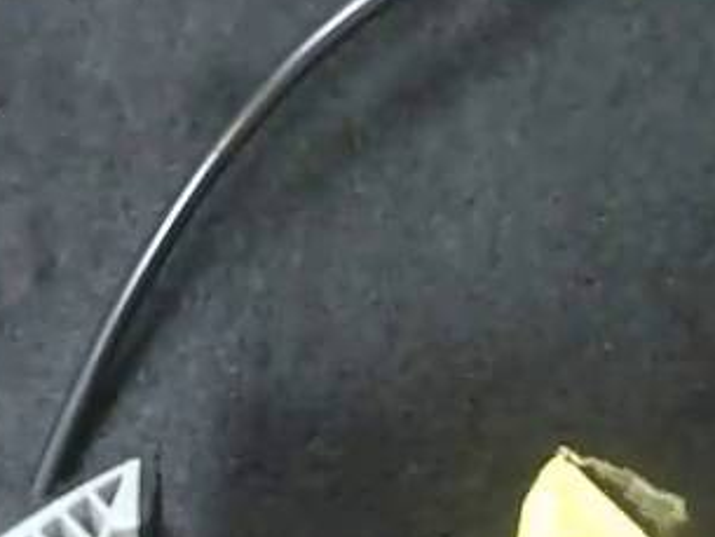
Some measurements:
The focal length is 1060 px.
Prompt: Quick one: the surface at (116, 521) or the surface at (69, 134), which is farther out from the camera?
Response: The surface at (69, 134)

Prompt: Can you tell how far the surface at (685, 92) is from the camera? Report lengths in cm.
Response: Approximately 12.7 centimetres

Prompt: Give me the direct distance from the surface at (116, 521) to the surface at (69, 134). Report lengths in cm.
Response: Approximately 5.0 centimetres

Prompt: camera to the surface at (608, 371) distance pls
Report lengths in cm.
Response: Approximately 12.8 centimetres

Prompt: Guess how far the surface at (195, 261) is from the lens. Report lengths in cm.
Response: Approximately 13.0 centimetres

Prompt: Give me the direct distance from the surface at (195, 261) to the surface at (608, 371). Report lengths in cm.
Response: Approximately 5.0 centimetres

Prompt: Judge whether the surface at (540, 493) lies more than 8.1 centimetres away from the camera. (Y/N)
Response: Y

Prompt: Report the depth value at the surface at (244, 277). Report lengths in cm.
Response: Approximately 13.0 centimetres

